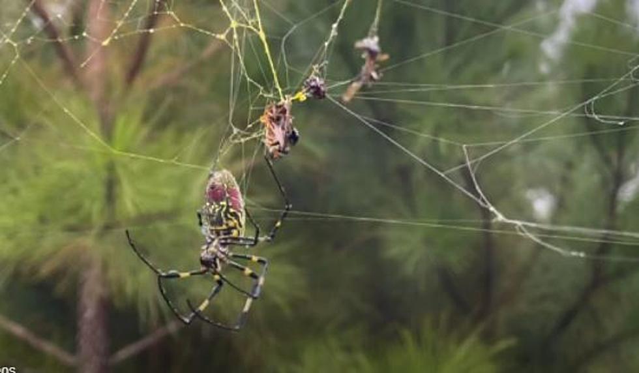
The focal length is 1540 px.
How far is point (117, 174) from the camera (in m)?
0.54
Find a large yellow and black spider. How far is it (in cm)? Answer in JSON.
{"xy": [220, 244], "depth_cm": 37.8}
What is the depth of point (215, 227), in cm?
36.4
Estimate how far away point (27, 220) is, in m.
0.56
